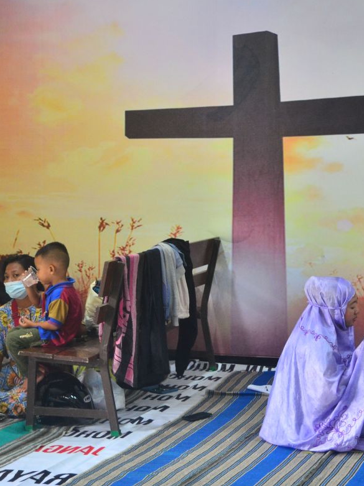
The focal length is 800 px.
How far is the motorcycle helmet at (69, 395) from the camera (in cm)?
408.6
